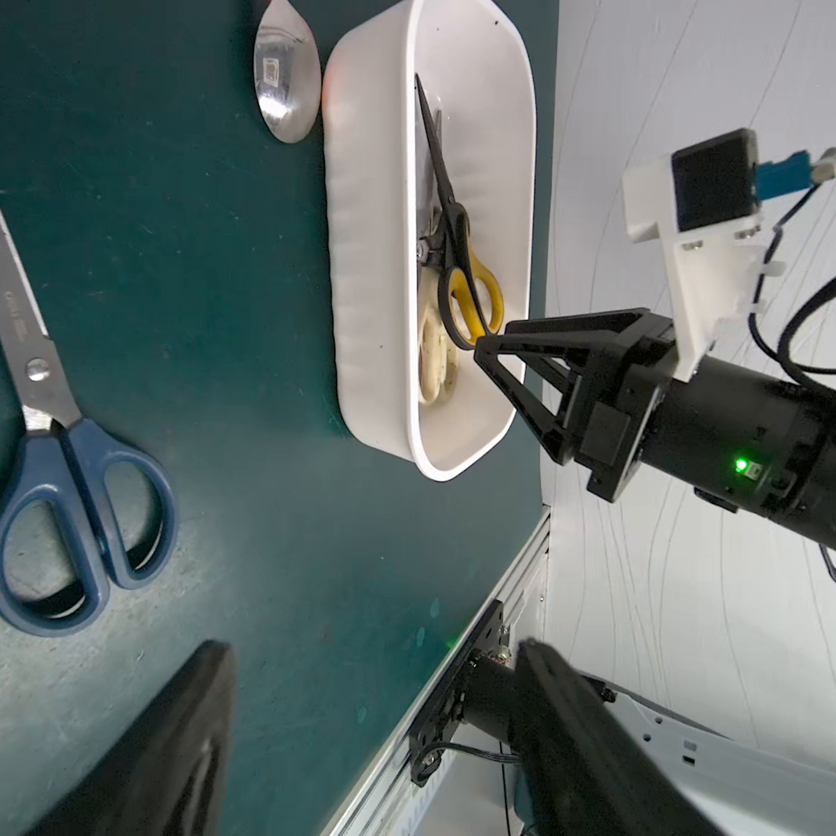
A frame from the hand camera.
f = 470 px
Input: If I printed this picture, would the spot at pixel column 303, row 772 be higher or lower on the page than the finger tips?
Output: lower
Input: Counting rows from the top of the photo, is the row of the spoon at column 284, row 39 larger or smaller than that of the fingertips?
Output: smaller
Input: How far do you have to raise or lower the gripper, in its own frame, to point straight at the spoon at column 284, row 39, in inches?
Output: up by 5.2 inches
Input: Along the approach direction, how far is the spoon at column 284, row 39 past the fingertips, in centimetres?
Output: ~19.6 centimetres
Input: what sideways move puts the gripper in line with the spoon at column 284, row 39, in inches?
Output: left by 1.7 inches
